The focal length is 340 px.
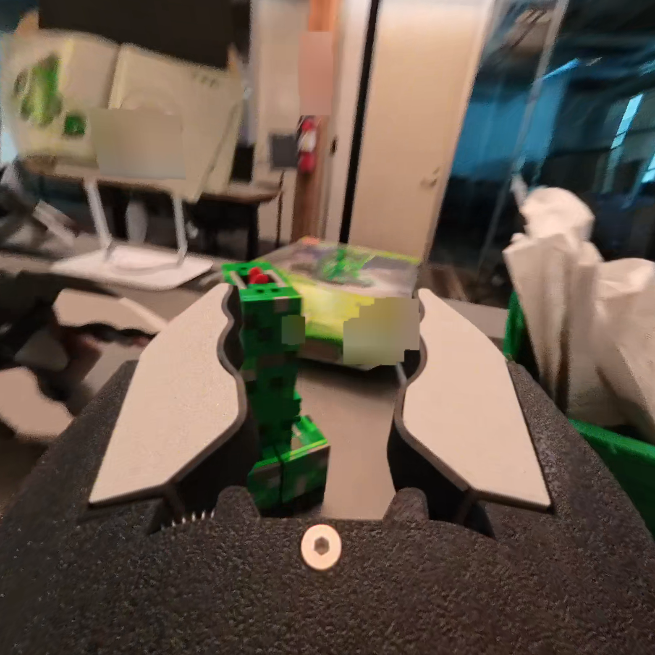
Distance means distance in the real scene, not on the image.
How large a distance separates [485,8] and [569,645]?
13.708 feet

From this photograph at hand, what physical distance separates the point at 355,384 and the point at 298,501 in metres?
0.16

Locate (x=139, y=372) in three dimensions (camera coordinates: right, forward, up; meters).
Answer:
(-0.047, 0.085, -0.011)

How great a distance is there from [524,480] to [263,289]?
0.14 metres

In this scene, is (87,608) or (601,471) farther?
(601,471)

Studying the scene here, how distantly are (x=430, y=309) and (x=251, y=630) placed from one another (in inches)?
3.56

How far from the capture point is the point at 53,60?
47.0 cm

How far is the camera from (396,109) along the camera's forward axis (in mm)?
3315

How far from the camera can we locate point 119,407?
0.249 feet

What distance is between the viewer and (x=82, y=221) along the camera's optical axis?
3.24 m

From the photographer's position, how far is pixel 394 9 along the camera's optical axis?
2.96m

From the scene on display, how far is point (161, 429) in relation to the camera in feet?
0.23

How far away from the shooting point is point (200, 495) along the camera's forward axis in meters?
0.07

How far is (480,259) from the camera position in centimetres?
363.5

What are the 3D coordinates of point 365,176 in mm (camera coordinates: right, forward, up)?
(419, 3655, 1689)

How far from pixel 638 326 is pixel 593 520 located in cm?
24.1

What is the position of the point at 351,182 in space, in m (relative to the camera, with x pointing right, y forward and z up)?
(0.112, 1.534, 0.681)

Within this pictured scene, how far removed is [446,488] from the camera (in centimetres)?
6.6

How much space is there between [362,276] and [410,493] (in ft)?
1.34
